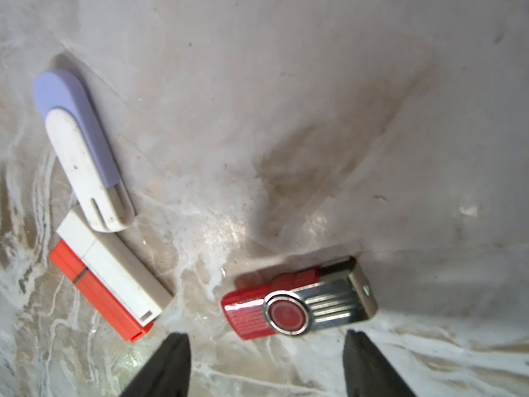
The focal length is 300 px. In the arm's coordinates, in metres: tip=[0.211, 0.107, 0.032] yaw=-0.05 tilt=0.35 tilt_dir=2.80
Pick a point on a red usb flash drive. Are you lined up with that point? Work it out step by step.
Red usb flash drive: pixel (291, 304)
Going straight down, the gripper lands at: (280, 323)
Offset right in the picture ~ 0.004 m
Offset up in the picture ~ 0.009 m
Picture right, in the arm's axes = (cos(yaw), sin(yaw)) = (cos(-0.05), sin(-0.05)) = (0.999, -0.050)
Picture up, in the arm's axes = (-sin(yaw), cos(yaw)) = (0.050, 0.999)
Move = offset right * picture right + offset up * picture up = 0.004 * (0.999, -0.050) + 0.009 * (0.050, 0.999) = (0.004, 0.009) m
Target = tip + move = (0.211, 0.107) + (0.004, 0.009) = (0.215, 0.116) m
Distance to move = sqrt(0.004**2 + 0.009**2) = 0.010 m
Lined up (within 0.02 m)? 0.010 < 0.02, so yes
